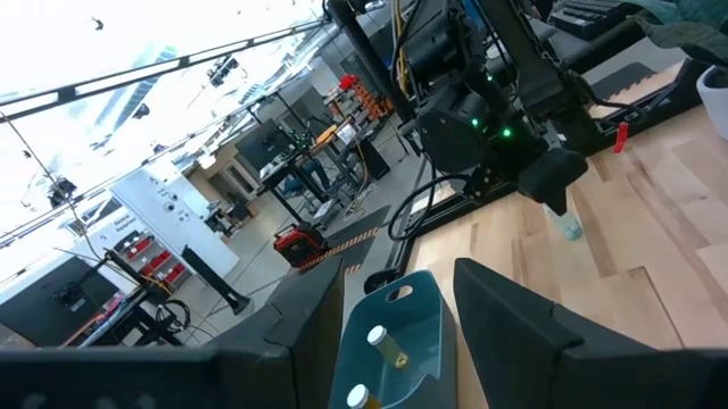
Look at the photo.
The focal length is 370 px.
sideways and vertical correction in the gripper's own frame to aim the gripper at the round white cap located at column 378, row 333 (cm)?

Right by 0.3cm, then down by 26.2cm

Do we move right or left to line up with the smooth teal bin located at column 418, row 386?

Right

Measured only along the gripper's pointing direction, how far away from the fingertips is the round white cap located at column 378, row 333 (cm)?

29.8cm

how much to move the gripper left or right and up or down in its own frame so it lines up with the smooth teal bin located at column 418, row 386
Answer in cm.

Right by 3.7cm, then down by 22.2cm

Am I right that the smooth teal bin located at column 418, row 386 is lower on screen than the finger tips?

Yes

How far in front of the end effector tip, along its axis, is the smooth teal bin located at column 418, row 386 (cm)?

17.2cm

